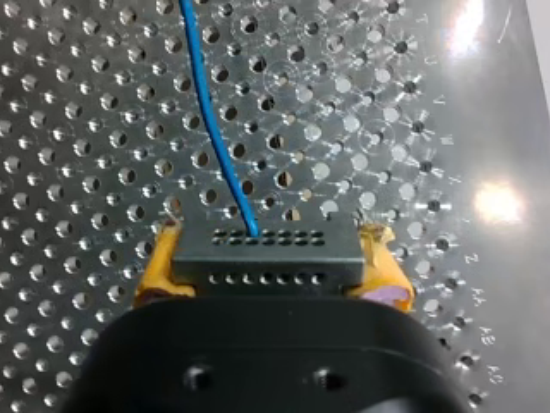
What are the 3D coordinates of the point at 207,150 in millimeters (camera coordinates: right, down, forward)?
(-36, -30, 275)

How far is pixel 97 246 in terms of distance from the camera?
0.279m

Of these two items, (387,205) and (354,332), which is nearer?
(354,332)

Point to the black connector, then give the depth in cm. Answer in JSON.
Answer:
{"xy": [265, 246], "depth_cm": 11.4}

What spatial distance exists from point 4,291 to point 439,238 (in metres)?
0.238

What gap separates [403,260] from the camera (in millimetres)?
275

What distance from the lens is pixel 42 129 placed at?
0.918 feet

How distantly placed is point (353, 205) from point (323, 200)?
0.62 inches

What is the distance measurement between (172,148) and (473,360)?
0.196 m

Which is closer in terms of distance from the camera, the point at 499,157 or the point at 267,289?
the point at 267,289

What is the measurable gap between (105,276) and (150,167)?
0.209 ft

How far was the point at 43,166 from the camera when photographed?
28.0 centimetres

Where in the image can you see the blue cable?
[215, 129]

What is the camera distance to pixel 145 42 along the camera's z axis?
0.903 ft

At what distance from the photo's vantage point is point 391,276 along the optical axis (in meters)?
0.115

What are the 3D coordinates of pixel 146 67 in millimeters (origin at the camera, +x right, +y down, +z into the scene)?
(-68, -73, 275)

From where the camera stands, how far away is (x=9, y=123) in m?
0.283

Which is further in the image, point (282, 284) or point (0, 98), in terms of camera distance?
point (0, 98)

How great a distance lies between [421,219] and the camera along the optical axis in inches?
10.79
